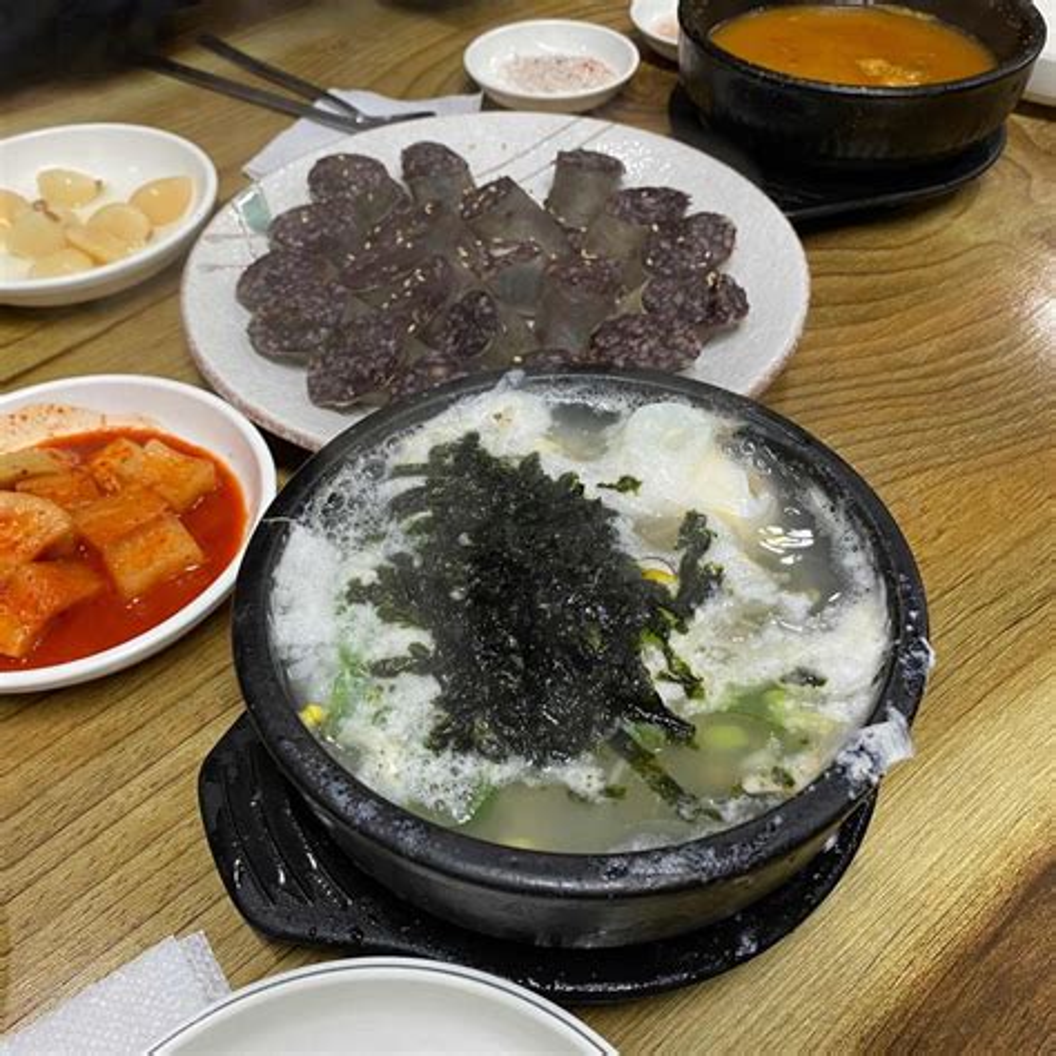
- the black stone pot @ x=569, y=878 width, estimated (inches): 6
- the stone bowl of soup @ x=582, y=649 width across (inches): 8
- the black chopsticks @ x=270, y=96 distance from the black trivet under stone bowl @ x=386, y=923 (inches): 19
